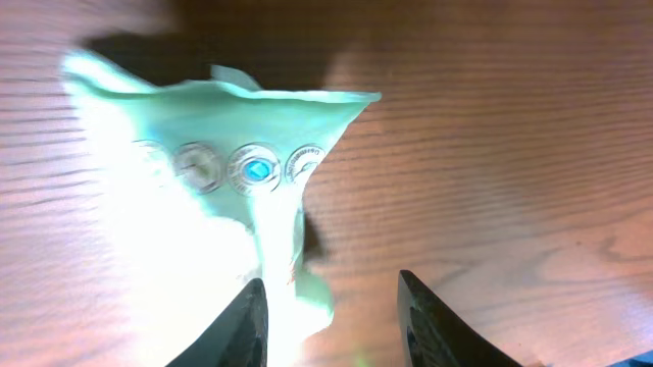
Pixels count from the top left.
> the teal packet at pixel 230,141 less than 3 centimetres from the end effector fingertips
No
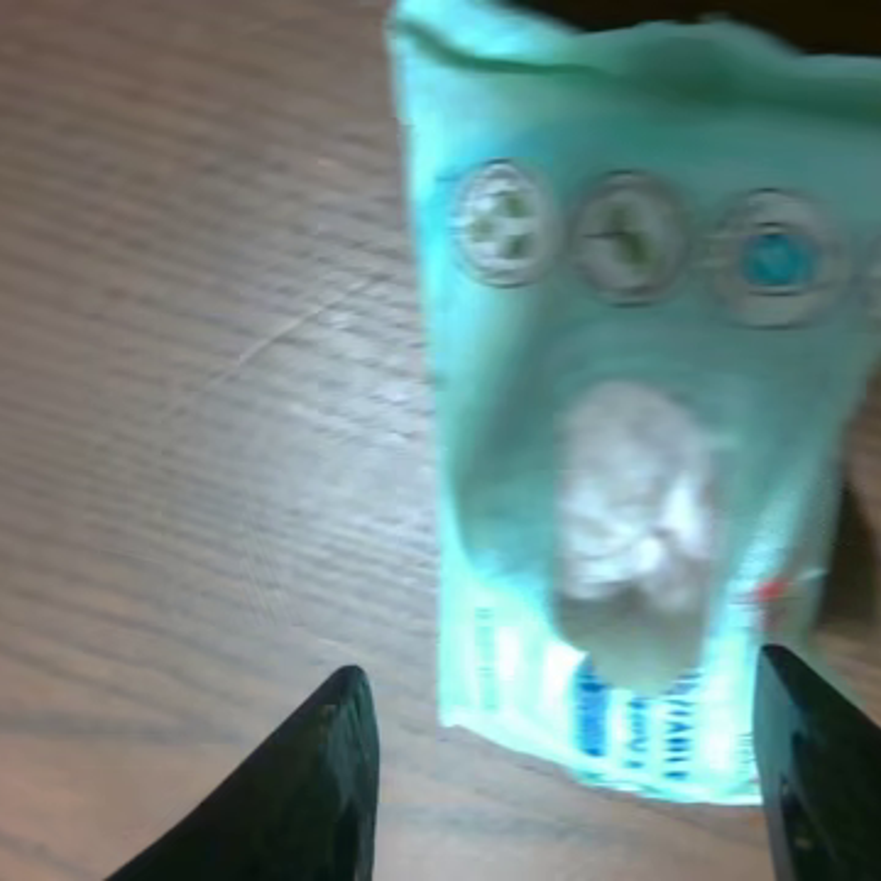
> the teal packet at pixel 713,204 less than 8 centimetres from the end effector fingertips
Yes
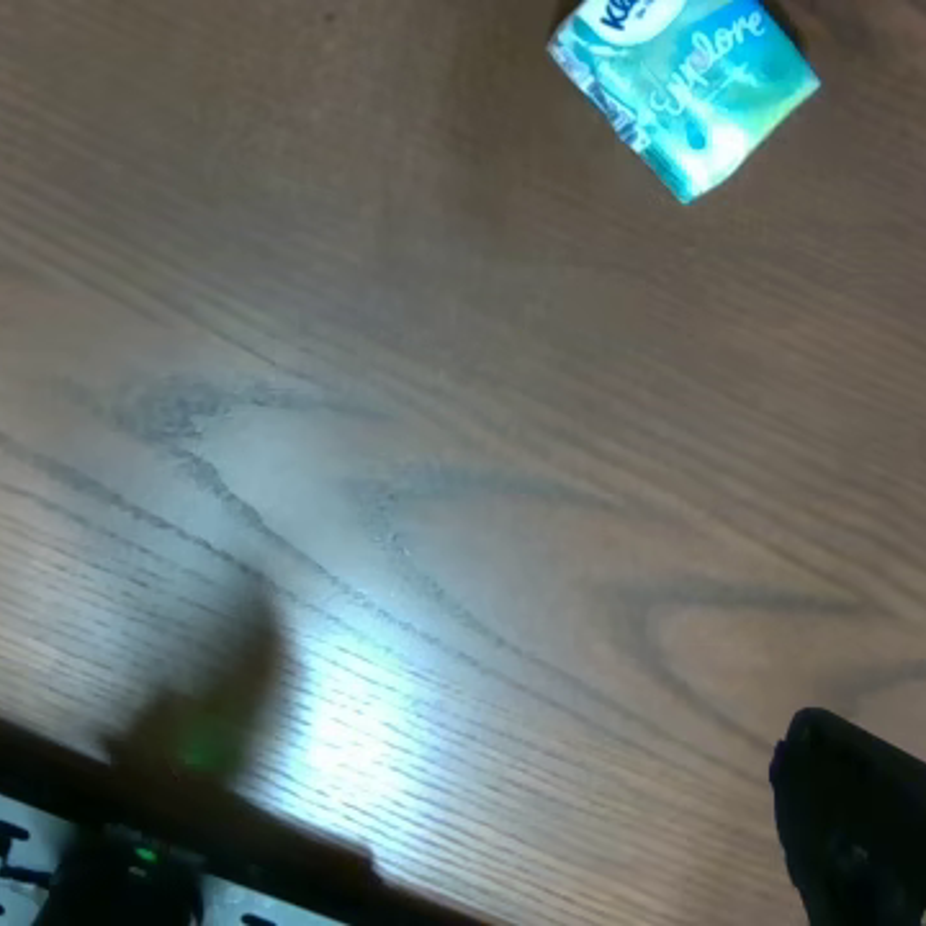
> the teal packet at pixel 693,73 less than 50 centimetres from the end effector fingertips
Yes
